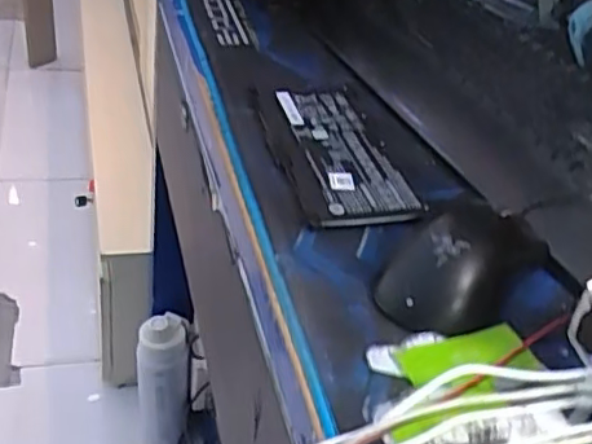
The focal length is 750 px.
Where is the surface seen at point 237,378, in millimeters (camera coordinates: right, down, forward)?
(-87, 232, 1120)

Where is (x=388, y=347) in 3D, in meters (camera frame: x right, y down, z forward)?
(0.050, 0.068, 0.409)

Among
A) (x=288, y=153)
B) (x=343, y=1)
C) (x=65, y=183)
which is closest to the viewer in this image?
(x=288, y=153)

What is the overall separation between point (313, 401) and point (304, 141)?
0.247m

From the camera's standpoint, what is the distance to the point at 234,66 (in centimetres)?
70.4

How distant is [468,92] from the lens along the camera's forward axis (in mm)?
618

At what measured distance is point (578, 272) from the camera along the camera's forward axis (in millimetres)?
472

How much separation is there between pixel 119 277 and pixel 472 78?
799 millimetres

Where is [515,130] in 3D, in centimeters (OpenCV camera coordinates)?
(17.2, -7.2, 58.8)

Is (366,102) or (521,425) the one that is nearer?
(521,425)

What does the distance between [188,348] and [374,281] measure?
708 millimetres

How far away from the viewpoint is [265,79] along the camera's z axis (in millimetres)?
655

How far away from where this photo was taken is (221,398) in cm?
112.7

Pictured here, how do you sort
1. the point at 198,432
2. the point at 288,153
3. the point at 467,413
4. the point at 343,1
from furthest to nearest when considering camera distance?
1. the point at 198,432
2. the point at 343,1
3. the point at 288,153
4. the point at 467,413

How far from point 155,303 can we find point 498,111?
31.66 inches

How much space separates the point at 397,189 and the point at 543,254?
0.112 meters

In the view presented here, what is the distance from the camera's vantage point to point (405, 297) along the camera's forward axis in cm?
42.5

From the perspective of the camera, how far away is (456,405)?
0.368 metres

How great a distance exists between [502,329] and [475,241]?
2.08 inches

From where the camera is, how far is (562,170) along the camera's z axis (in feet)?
1.766

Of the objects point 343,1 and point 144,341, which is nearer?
point 343,1

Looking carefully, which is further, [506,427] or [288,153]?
[288,153]

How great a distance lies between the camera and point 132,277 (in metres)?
1.258
